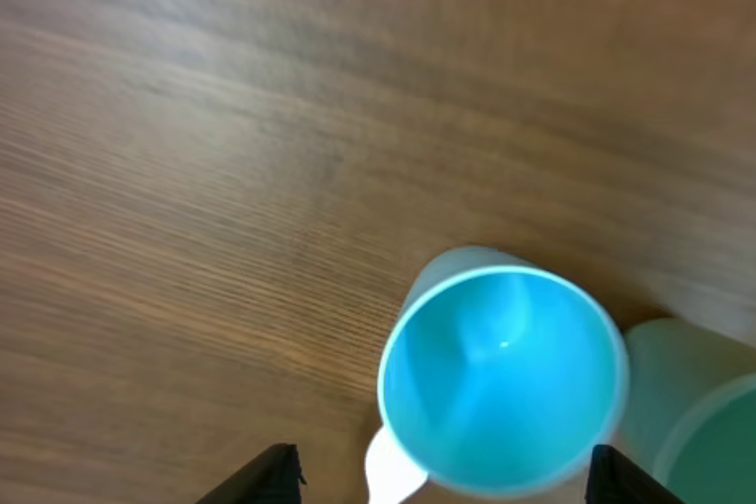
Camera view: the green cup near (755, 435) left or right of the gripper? Right
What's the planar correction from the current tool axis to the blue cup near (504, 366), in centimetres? Right by 2.7 centimeters, down by 6.7 centimeters
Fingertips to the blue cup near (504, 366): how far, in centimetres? Roughly 14.7 centimeters
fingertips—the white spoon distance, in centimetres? Roughly 17.2 centimeters
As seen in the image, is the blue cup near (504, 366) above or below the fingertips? Above
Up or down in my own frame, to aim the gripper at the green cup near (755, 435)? Down
